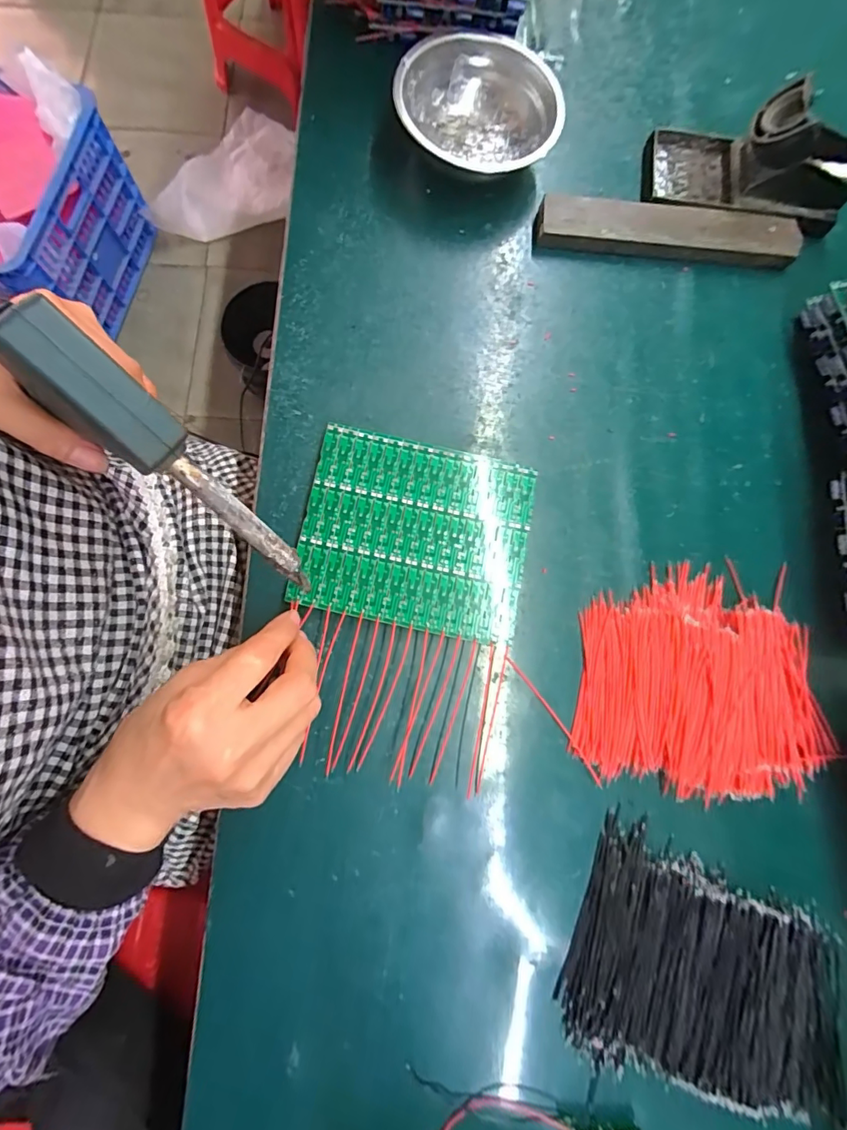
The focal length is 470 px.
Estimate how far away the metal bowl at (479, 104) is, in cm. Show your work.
Opposite edges: (393, 106), (565, 106)
Physical size ≈ 13.8 cm
Size in pixels = 565 - 393 = 172 px
Distance = focal length · physical size / size in pixels = 470 · 13.8 / 172 = 37.7 cm
